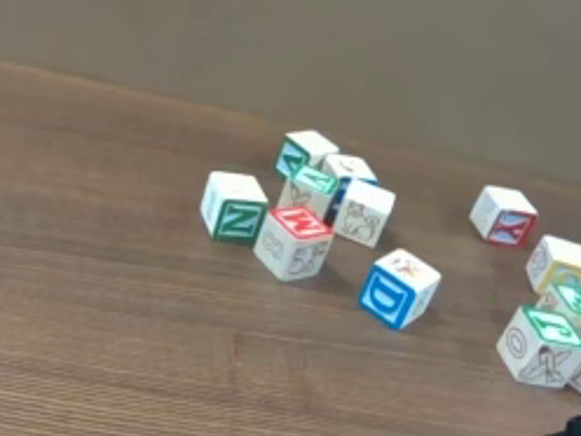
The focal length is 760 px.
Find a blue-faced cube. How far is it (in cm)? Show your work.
Pixel: (401, 284)
Edge pixels: (380, 318), (418, 258)
Span in pixels = √((418 − 380)² + (318 − 258)²) = 71 px
Physical span ≈ 4.0 cm
Distance from the camera = focal length × physical span ÷ span in pixels = 760 × 4.0 ÷ 71 = 42.8 cm
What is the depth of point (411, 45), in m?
0.606
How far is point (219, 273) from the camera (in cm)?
42.6
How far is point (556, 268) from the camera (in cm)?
48.5
